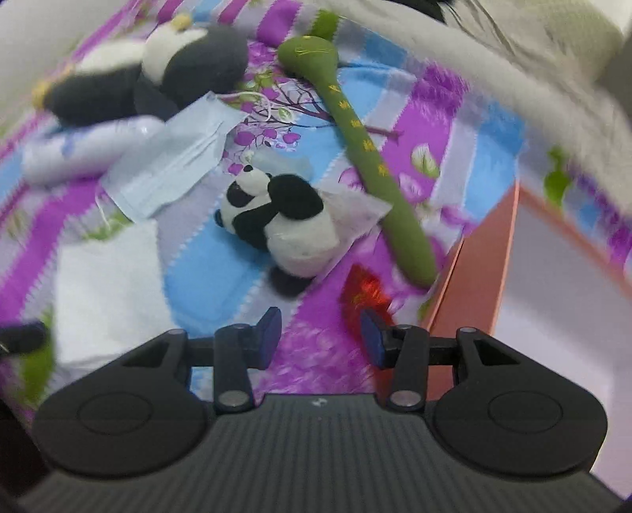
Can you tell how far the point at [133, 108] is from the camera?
11.6 in.
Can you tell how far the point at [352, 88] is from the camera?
15.4 in.
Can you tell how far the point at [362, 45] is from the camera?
16.5 in.
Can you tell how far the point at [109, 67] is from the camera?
9.7 in.
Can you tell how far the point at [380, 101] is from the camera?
15.1 in.
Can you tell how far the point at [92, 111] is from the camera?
10.1 in.
